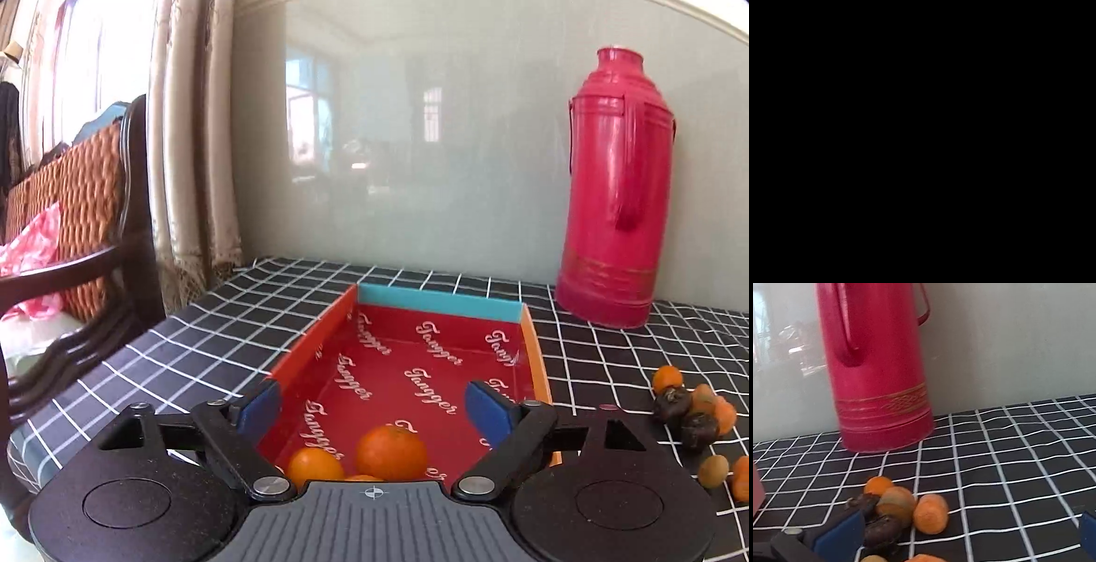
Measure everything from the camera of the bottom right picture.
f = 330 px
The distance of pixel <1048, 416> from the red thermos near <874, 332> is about 0.283 metres.
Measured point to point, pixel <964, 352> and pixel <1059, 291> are 0.205 metres apart.
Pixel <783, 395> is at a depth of 0.582 metres.
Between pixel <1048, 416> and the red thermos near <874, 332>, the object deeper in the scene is pixel <1048, 416>.
